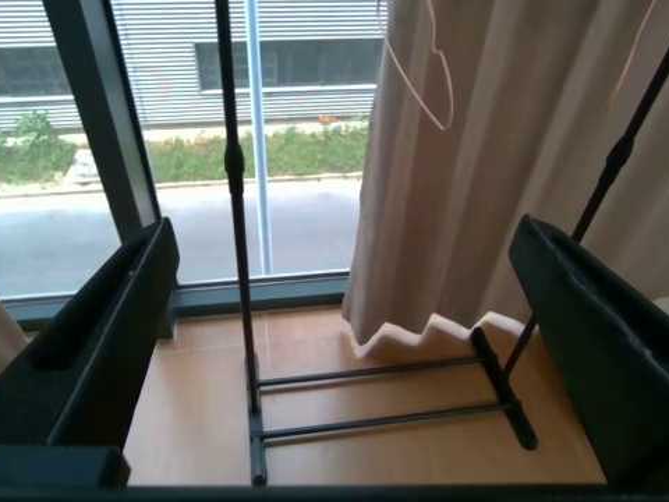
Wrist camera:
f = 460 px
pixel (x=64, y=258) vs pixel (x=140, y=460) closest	pixel (x=140, y=460)
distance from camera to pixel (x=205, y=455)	46.8 inches
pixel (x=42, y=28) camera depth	38.2 inches
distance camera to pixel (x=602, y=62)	40.1 inches
